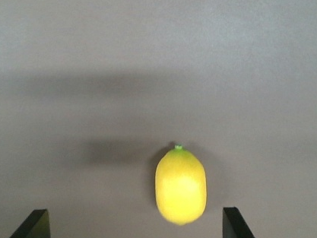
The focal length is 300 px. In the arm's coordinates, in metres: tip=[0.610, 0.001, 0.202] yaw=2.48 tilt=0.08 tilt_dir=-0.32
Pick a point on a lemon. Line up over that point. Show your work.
Lemon: pixel (181, 185)
Spot straight below the gripper: (158, 128)
Offset right in the picture: about 0.027 m
Offset up in the picture: about -0.051 m
Picture right, in the arm's axes = (cos(yaw), sin(yaw)) = (cos(2.48), sin(2.48)) = (-0.789, 0.614)
Picture up, in the arm's axes = (-sin(yaw), cos(yaw)) = (-0.614, -0.789)
Move = offset right * picture right + offset up * picture up = 0.027 * (-0.789, 0.614) + (-0.051) * (-0.614, -0.789) = (0.010, 0.057) m
Target = tip + move = (0.610, 0.001) + (0.010, 0.057) = (0.620, 0.058) m
Distance to move = sqrt(0.010^2 + 0.057^2) = 0.058 m
Lined up to begin with (within 0.02 m)? 0.058 >= 0.02, so no
